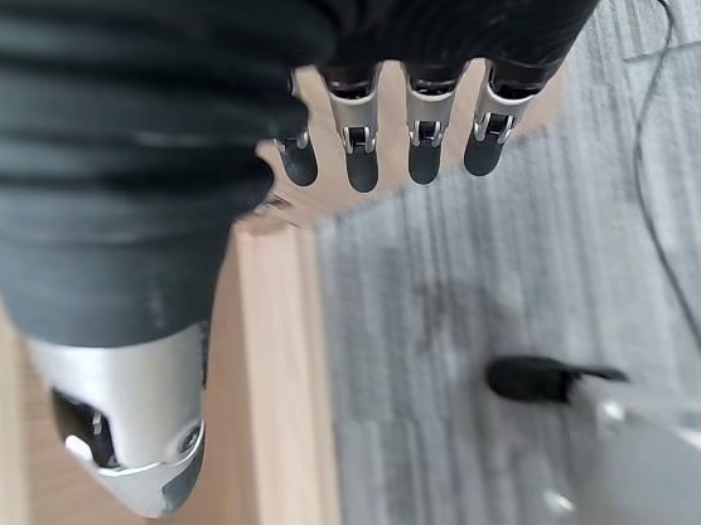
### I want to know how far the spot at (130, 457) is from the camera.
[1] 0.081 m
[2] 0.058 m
1

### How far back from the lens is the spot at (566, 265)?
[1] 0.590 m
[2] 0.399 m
1

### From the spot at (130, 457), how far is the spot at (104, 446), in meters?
0.006 m

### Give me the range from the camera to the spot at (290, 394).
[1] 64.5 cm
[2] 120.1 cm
1

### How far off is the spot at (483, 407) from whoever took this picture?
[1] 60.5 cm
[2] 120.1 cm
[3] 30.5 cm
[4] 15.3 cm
1

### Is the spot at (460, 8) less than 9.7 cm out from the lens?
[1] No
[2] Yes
2

